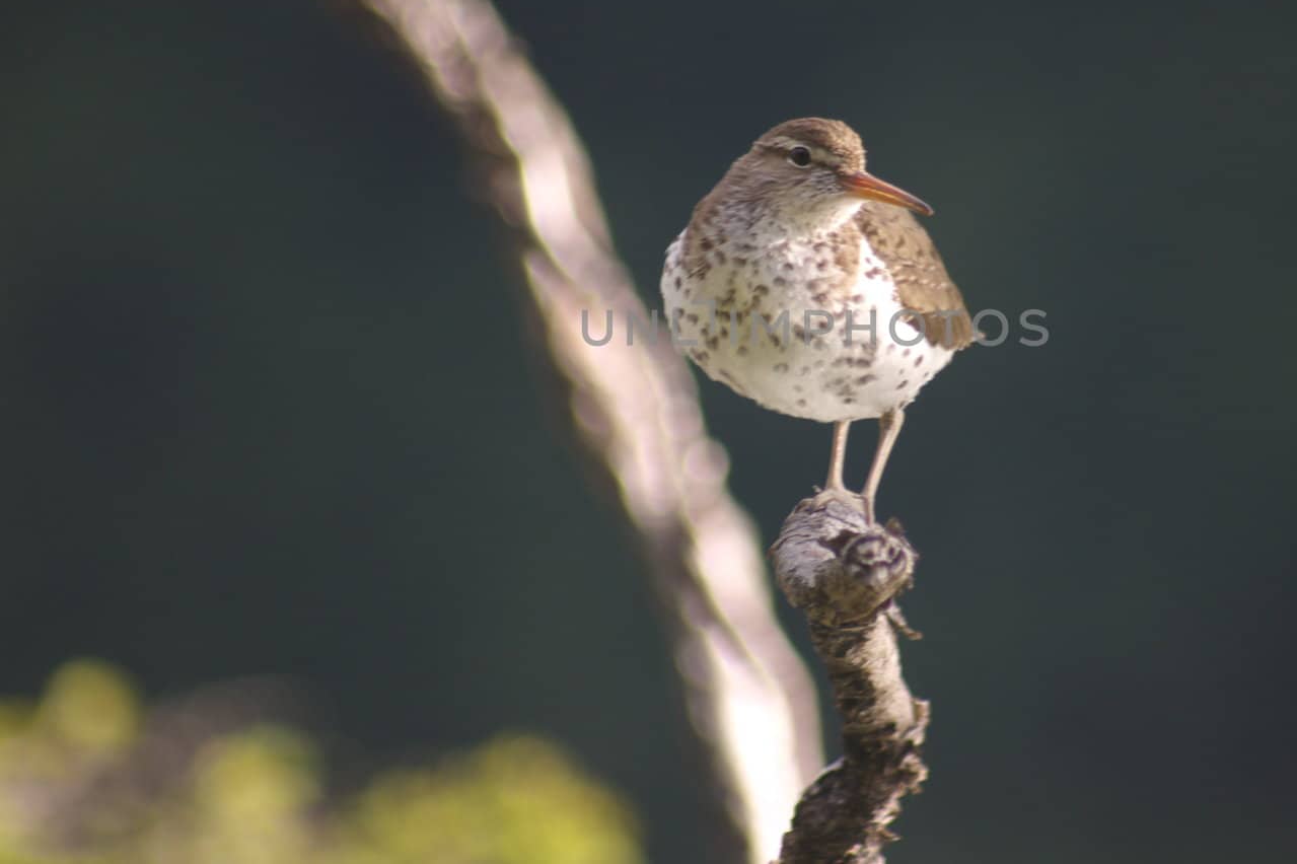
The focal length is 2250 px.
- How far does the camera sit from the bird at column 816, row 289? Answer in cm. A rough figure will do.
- I'd estimate 50 cm.
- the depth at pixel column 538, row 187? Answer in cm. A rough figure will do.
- The camera is 52 cm from pixel column 538, row 187.
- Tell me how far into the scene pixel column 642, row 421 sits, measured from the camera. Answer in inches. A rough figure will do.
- I'd say 21 in.
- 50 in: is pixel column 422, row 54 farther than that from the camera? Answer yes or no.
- no
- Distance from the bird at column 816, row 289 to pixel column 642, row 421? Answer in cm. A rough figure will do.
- roughly 7 cm
